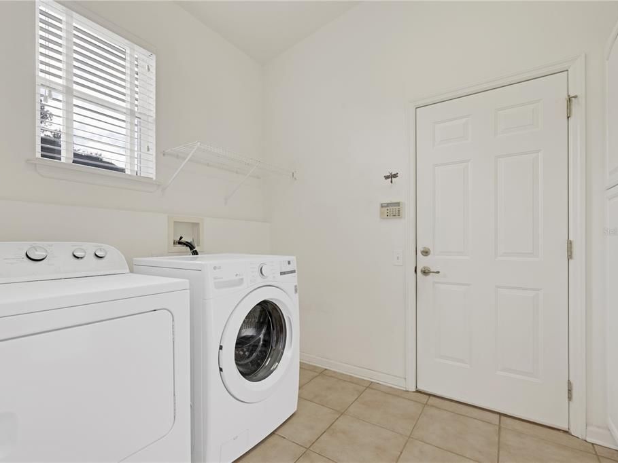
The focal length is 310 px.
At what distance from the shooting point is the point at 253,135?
2848 mm

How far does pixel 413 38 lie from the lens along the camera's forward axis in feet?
7.10

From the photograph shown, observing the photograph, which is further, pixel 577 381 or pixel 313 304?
pixel 313 304

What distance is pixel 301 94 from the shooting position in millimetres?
2705

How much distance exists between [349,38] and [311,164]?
1.02 meters

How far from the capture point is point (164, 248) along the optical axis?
6.53 feet

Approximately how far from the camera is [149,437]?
1033 millimetres

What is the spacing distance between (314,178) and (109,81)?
156 centimetres

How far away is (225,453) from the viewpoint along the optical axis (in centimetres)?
134

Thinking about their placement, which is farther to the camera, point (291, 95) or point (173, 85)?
point (291, 95)

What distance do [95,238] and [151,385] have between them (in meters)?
1.00

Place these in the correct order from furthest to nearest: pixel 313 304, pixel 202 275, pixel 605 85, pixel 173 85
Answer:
pixel 313 304
pixel 173 85
pixel 605 85
pixel 202 275

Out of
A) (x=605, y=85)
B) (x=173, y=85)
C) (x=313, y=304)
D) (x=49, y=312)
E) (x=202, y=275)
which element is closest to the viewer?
(x=49, y=312)

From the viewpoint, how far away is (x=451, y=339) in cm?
201

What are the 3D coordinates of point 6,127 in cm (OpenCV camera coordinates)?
(-145, -50, 140)

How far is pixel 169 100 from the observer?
2.13 metres

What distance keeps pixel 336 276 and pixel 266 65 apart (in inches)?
83.9

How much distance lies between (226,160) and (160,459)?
6.60 feet

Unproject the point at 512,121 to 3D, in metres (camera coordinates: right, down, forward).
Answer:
(1.18, -0.64, 1.85)

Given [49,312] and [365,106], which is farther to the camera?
[365,106]

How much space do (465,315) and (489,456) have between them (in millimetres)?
728

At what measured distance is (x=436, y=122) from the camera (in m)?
2.08

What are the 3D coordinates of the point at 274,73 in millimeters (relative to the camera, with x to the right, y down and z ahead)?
(-335, -1496, 2905)
